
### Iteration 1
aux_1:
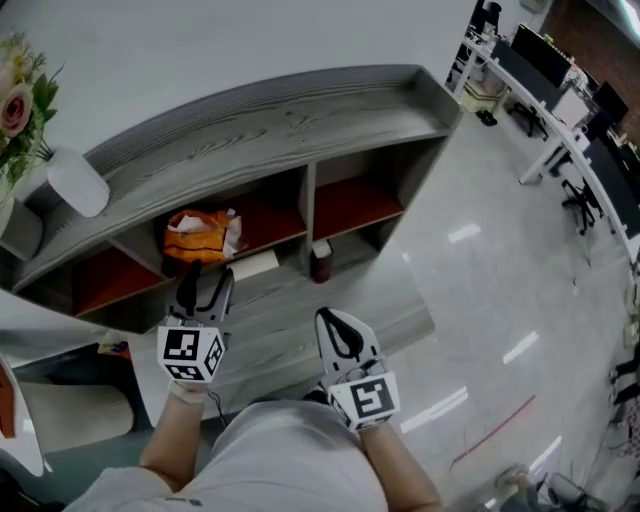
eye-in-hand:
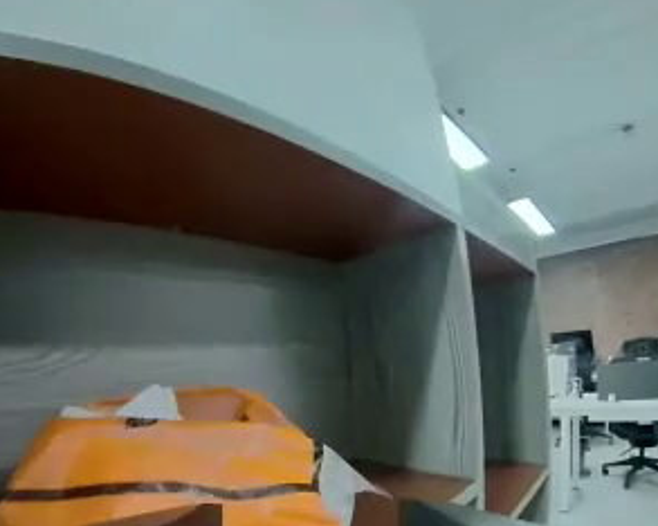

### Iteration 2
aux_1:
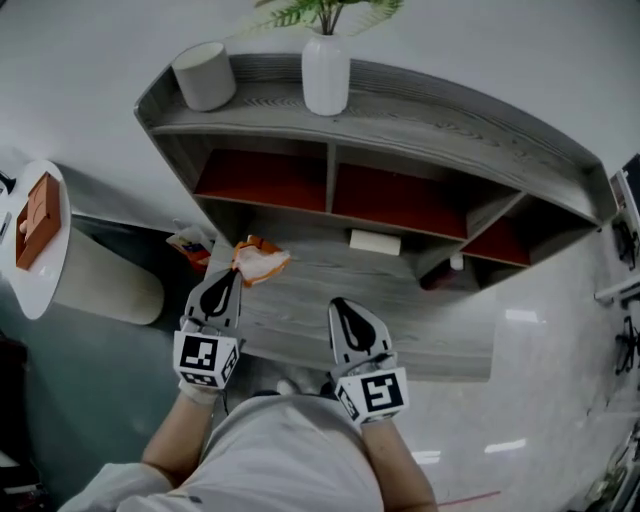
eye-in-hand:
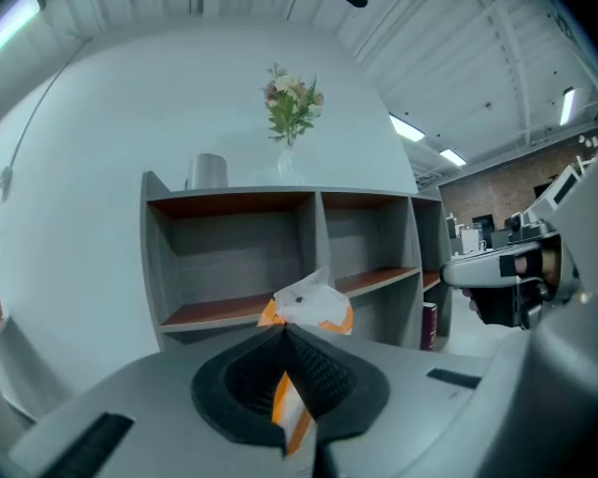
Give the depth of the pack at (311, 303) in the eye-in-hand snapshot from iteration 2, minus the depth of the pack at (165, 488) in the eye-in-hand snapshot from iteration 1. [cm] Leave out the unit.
3.5
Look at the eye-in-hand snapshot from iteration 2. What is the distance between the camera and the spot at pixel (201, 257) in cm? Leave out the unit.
32.4
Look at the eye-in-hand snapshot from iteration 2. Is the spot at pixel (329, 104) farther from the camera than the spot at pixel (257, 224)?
yes
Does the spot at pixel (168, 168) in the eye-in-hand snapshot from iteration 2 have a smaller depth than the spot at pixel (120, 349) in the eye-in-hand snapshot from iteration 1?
no
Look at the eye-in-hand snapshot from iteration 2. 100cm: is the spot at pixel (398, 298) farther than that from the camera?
no
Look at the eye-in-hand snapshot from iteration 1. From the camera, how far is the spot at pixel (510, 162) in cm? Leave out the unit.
292.8
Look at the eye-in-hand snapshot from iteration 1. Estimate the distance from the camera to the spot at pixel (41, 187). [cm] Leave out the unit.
15.6
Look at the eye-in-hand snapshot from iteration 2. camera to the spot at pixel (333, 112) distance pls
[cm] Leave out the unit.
55.1
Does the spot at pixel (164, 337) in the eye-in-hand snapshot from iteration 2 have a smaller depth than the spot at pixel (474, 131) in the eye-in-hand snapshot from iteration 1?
yes
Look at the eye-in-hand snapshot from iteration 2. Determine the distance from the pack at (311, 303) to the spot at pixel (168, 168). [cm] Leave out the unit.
45.5
